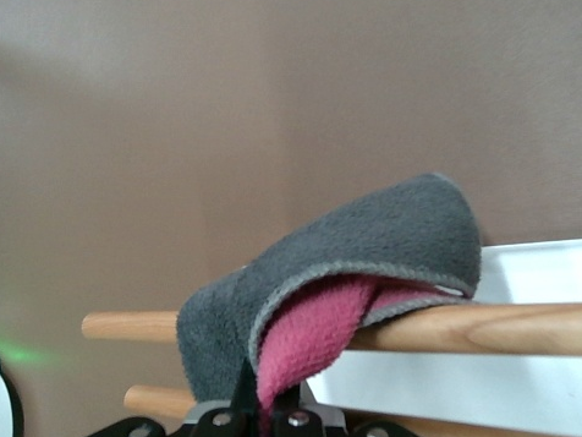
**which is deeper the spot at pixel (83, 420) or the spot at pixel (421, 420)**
The spot at pixel (83, 420).

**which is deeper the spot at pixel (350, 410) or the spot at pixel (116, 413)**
The spot at pixel (116, 413).

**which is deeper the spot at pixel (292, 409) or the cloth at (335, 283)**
The cloth at (335, 283).

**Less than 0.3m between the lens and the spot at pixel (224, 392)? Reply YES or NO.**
YES.

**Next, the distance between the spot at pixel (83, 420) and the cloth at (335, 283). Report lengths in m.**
~0.401m.

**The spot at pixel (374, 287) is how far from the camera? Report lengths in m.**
~0.159m.

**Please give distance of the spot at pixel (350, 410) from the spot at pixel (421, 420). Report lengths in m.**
~0.034m.

